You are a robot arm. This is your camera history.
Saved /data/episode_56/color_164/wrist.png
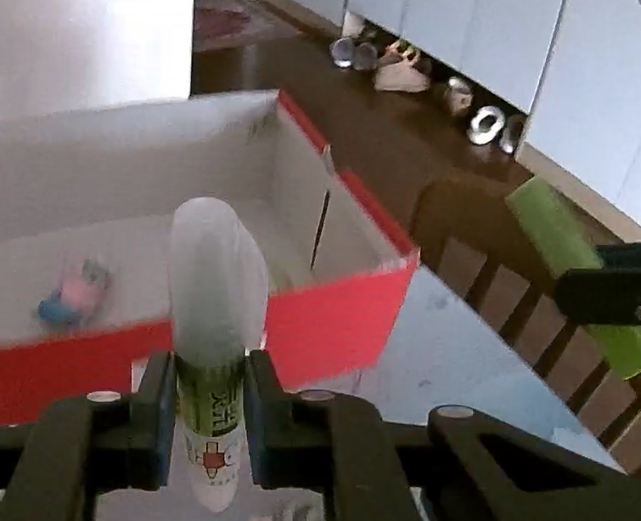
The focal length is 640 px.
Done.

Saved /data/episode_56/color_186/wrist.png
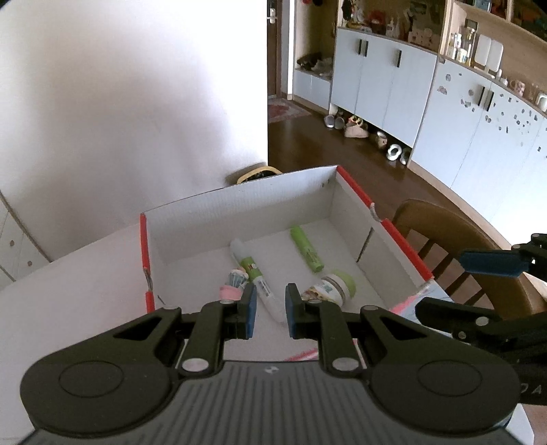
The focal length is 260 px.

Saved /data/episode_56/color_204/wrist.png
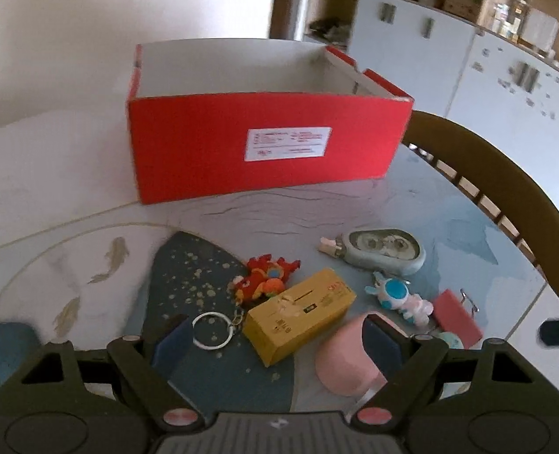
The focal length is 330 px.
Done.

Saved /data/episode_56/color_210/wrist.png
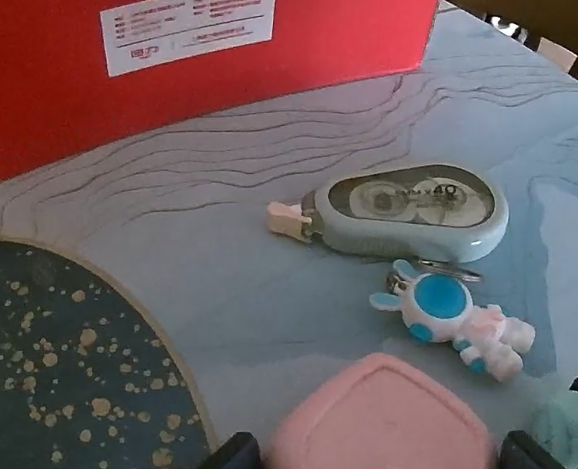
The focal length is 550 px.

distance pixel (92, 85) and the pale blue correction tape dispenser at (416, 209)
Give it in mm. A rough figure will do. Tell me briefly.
Close to 155 mm.
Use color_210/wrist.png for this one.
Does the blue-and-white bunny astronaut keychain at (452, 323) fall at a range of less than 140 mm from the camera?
no
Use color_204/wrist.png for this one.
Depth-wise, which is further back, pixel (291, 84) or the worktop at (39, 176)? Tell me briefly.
Pixel (291, 84) is deeper.
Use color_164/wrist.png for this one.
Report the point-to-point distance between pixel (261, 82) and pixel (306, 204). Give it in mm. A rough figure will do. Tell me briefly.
Straight line: 1994 mm.
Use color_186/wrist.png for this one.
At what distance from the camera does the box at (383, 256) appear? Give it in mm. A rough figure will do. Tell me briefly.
Somewhere near 304 mm.
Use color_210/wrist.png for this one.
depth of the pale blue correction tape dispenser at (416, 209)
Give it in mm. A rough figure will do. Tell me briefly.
Maybe 219 mm.
